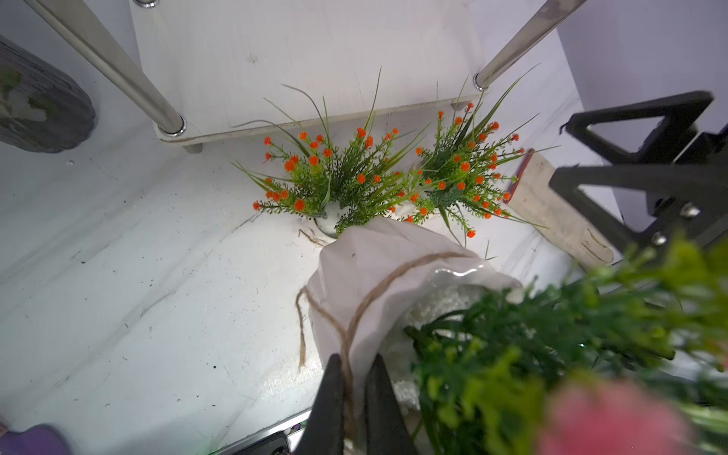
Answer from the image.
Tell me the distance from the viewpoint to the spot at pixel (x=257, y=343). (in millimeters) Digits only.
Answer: 360
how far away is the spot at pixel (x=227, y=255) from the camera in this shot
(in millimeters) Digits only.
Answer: 365
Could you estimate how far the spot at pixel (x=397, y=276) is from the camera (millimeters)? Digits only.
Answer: 93
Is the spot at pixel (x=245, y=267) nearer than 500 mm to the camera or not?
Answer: Yep
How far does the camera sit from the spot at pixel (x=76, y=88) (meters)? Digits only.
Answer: 0.322
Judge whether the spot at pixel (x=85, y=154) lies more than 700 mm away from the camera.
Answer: Nope
